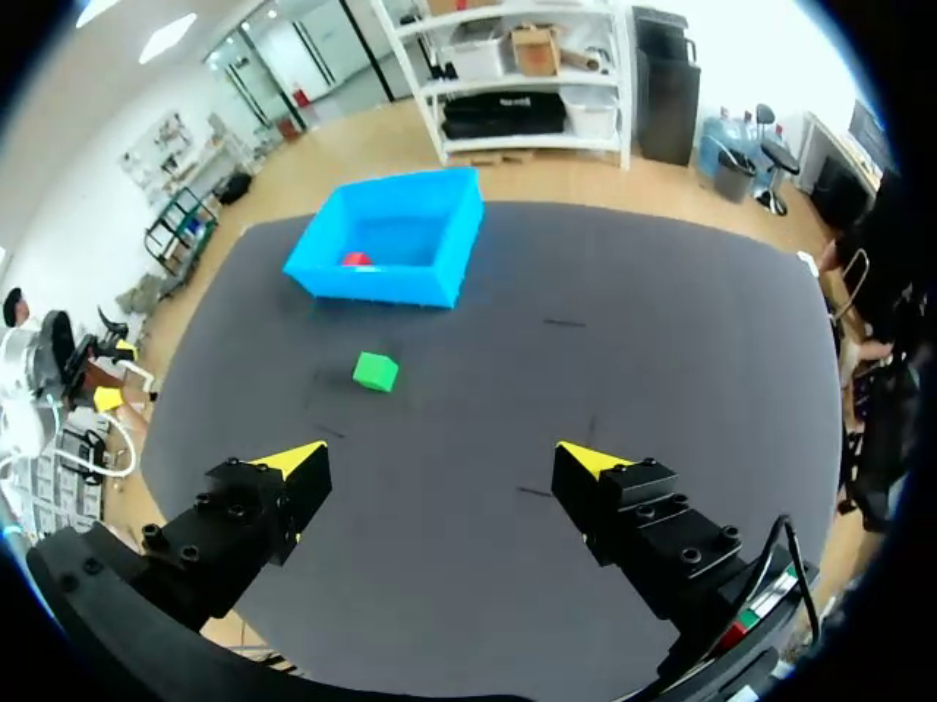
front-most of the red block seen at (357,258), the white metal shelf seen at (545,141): the red block
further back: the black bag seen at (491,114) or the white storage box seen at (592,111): the black bag
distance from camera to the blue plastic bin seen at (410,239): 16.1 in
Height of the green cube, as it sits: 1.2 in
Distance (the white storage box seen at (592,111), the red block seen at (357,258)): 60.9 in
